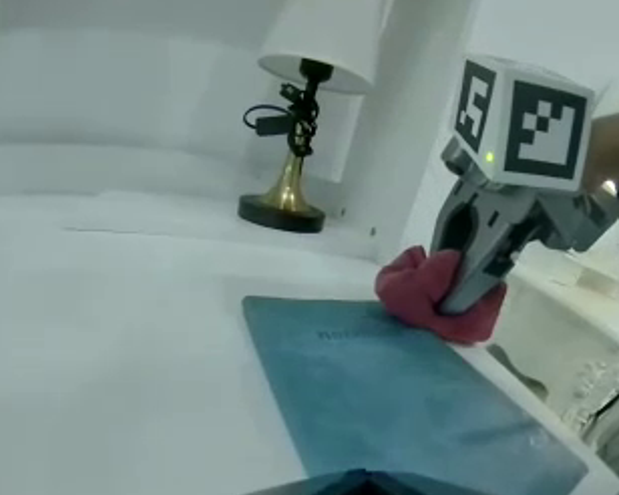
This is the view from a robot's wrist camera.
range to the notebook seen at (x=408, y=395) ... 15.9 cm.
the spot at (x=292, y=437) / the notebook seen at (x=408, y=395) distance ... 7.7 cm.
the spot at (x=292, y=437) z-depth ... 12.4 cm.
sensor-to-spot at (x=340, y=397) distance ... 15.1 cm.
